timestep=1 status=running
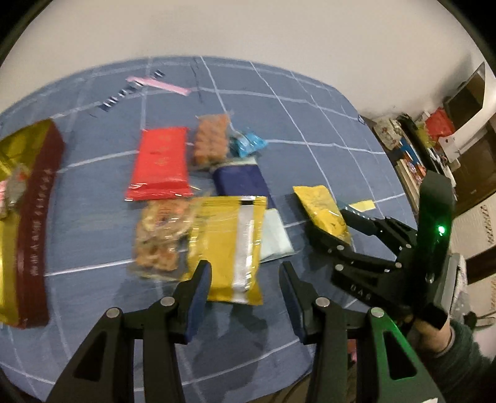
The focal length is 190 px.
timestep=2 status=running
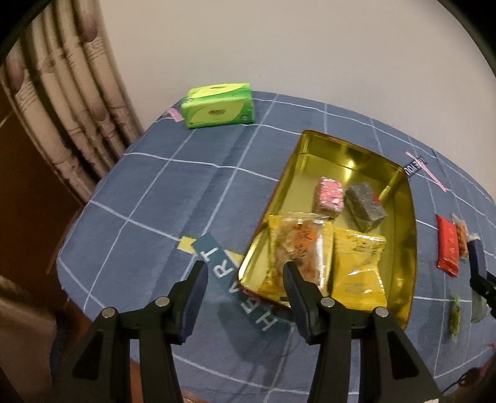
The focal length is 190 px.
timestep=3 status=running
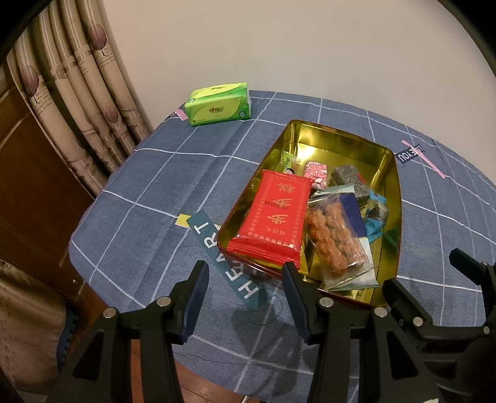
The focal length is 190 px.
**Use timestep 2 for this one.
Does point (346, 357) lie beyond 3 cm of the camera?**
yes

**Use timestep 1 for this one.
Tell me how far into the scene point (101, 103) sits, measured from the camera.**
~20 cm

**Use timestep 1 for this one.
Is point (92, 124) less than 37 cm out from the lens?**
yes

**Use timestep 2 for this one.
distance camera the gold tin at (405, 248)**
~17 cm

